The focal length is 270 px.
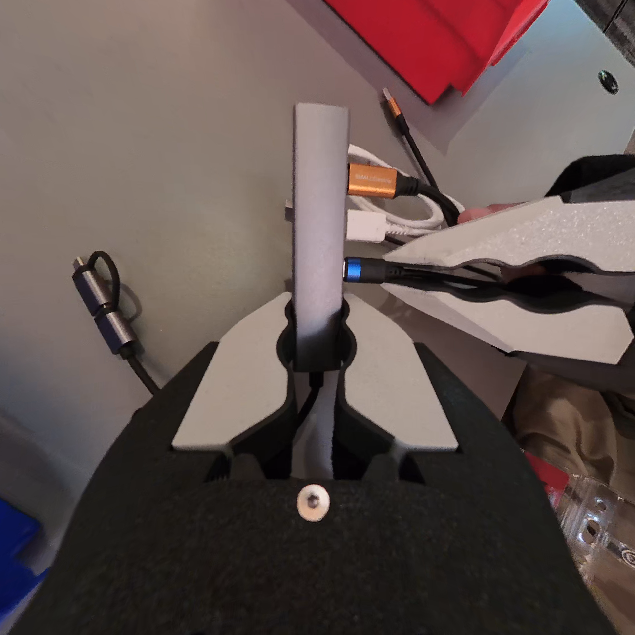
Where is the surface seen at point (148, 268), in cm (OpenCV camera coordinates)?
(-10.4, -3.0, 16.4)

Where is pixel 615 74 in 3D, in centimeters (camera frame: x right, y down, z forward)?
(39.5, -32.2, 35.3)

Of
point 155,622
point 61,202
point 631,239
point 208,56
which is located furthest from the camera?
point 208,56

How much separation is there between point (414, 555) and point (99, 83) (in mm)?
282

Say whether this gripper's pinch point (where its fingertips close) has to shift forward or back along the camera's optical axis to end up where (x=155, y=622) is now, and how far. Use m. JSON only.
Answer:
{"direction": "back", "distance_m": 0.106}

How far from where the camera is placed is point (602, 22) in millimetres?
1728

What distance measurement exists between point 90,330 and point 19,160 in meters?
0.109

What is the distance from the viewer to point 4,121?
157 millimetres

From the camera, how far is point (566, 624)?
3.7 centimetres

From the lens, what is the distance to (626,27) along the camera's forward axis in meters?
1.826

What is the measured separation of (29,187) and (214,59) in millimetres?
156

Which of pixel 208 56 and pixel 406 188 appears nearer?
pixel 406 188

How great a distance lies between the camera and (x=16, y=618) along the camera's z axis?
12.3cm

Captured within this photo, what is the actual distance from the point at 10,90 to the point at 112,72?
0.058 m

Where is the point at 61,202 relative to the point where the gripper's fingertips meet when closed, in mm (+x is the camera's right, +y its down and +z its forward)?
(-150, -58, 14)

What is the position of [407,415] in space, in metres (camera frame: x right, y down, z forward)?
(0.023, 0.025, 0.069)

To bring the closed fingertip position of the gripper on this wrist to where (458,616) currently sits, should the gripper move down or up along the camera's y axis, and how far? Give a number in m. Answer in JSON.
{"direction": "down", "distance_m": 0.052}

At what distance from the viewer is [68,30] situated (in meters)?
0.176

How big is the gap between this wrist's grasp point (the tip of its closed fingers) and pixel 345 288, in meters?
0.061

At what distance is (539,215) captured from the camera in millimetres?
97

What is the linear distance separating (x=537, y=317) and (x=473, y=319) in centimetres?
2.4

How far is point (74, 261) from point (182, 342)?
0.076m

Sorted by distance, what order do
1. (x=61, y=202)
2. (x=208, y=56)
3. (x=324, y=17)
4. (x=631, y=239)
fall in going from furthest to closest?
1. (x=324, y=17)
2. (x=208, y=56)
3. (x=61, y=202)
4. (x=631, y=239)

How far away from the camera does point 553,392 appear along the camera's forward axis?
26.4 centimetres

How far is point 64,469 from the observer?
13.7 cm

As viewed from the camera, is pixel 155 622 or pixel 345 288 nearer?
pixel 155 622

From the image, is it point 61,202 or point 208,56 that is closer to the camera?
point 61,202
